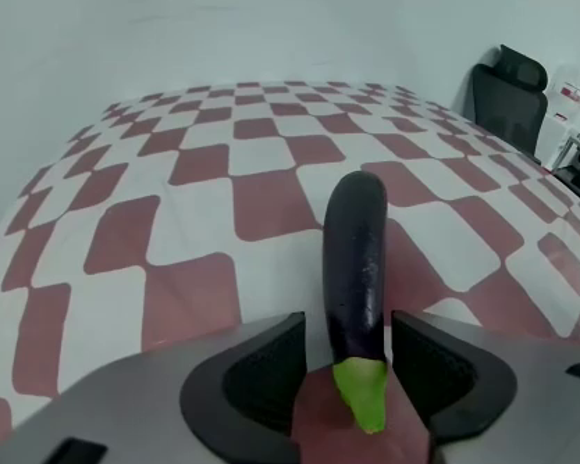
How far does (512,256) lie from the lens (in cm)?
12.4

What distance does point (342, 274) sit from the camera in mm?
96

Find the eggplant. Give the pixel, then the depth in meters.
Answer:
(358, 256), 0.096 meters

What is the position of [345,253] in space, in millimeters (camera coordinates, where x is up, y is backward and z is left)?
(-11, -98, -26)

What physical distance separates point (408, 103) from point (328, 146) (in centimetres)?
40.3

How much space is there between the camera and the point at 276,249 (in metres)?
0.153

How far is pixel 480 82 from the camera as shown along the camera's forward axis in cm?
53.8

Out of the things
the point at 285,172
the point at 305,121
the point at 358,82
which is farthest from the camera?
the point at 358,82

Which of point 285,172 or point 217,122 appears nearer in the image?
point 285,172

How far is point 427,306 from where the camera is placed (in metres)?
0.113

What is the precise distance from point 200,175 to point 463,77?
1.106 meters

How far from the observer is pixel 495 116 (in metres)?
0.568

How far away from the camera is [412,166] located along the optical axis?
224 millimetres

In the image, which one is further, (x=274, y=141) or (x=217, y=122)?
(x=217, y=122)

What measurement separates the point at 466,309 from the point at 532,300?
0.072 m

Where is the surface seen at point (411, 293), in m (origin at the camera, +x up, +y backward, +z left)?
(-0.043, -0.120, -0.077)

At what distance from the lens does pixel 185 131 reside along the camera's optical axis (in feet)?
0.999

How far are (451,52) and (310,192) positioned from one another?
3.112ft
